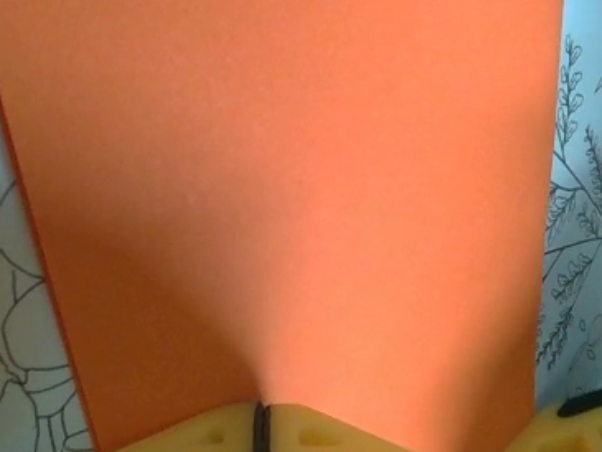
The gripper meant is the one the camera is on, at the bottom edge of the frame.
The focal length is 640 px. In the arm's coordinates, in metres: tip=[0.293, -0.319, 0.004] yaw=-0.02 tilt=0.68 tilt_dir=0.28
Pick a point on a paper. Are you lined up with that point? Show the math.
Paper: pixel (274, 103)
Where the gripper would land if lowered vertically: (253, 432)
Gap right in the picture ≈ 0.004 m
Gap up in the picture ≈ 0.048 m
Picture right, in the arm's axes = (cos(yaw), sin(yaw)) = (cos(-0.02), sin(-0.02)) = (1.000, -0.020)
Picture up, in the arm's axes = (-sin(yaw), cos(yaw)) = (0.020, 1.000)
Move = gap right × picture right + gap up × picture up = 0.004 × (1.000, -0.020) + 0.048 × (0.020, 1.000) = (0.005, 0.048) m
New position = tip + move = (0.293, -0.319) + (0.005, 0.048) = (0.298, -0.271) m
Distance to move = √(0.005² + 0.048²) = 0.048 m
Lined up (within 0.02 m)? 0.048 ≥ 0.02, so no
